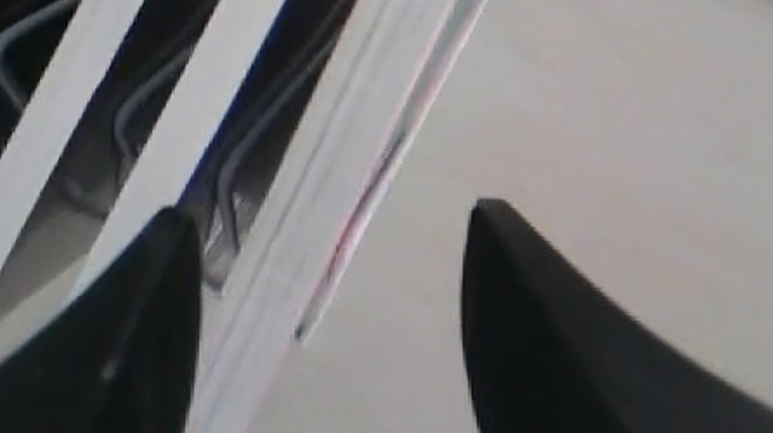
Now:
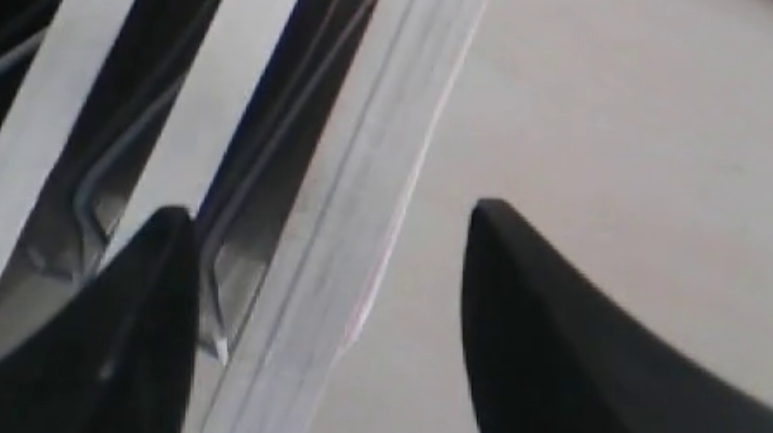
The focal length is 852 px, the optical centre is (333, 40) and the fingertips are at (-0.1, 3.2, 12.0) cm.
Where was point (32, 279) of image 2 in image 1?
[62, 214]
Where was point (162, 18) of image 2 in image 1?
out of view
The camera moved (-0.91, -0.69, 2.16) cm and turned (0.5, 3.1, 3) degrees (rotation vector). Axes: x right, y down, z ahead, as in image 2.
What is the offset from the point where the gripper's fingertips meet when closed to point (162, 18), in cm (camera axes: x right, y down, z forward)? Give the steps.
In image 1: out of view, so can't triangulate
Estimated depth: about 17.2 cm
Right of the camera = (x - centre x) * depth / focal length = (162 - 333) * 17.2 / 852 = -3.5 cm
Down from the camera = (y - centre y) * depth / focal length = (18 - 40) * 17.2 / 852 = -0.4 cm
Offset = (right, down, depth) - fingertips = (-3.5, -0.4, 17.2) - (-0.1, 3.2, 12.0) = (-3.4, -3.6, 5.2) cm
If I closed now, would that point be between the fingertips? no
